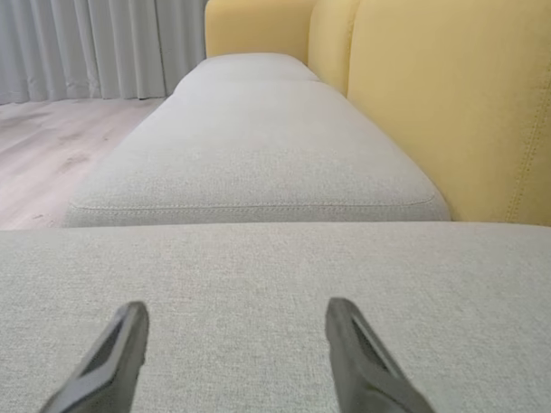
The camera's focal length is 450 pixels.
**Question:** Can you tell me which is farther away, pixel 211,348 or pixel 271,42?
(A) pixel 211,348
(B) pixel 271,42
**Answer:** B

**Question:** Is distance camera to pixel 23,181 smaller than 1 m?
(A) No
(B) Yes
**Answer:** A

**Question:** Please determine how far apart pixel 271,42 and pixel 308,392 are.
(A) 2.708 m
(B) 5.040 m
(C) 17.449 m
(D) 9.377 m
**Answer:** A

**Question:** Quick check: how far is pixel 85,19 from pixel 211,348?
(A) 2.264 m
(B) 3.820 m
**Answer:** B

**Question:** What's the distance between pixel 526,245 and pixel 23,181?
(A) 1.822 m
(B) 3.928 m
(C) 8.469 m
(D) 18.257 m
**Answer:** A

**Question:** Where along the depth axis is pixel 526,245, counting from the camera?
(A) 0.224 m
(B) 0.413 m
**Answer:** B

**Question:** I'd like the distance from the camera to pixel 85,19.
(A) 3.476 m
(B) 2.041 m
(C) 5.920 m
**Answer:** A

